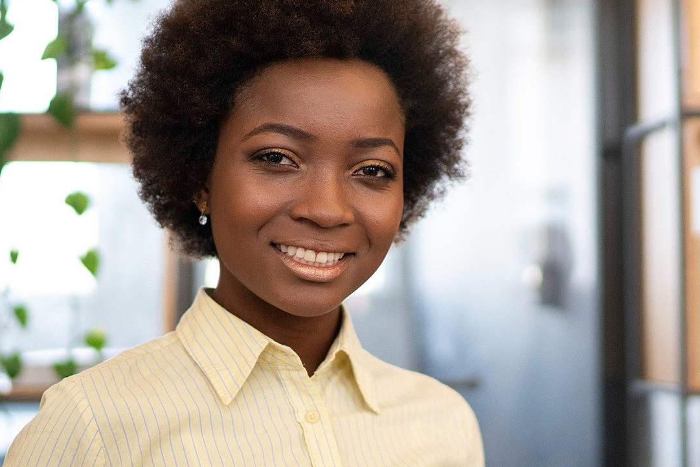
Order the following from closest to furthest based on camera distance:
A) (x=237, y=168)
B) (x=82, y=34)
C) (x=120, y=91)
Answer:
(x=237, y=168), (x=120, y=91), (x=82, y=34)

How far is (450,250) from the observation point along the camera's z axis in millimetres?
2475

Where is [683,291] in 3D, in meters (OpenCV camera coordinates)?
(0.67, 0.12, 2.10)

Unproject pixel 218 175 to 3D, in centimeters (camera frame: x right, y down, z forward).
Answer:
(-14, -6, 110)

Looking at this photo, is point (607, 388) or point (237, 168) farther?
point (607, 388)

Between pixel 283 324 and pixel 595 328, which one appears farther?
pixel 595 328

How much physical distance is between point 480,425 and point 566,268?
0.42 m

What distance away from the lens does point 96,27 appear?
7.66 ft

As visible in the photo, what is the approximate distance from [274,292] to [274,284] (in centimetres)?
1

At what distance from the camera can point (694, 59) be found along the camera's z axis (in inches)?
84.3

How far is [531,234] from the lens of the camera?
2.50 metres

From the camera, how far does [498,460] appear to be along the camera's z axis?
2455 millimetres

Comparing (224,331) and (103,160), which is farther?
(103,160)

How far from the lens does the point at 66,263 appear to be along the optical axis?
7.79ft

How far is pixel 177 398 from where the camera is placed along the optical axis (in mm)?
1047

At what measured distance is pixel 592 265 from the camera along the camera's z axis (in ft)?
8.18

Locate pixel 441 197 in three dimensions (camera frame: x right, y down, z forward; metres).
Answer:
(0.12, -0.05, 1.39)

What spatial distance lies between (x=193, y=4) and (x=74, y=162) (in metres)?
1.20

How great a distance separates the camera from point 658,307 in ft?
7.51

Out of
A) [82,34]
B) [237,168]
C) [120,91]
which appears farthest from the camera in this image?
[82,34]

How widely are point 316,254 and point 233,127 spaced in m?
0.16

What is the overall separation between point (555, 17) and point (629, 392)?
0.91 metres

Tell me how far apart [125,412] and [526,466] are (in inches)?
63.8
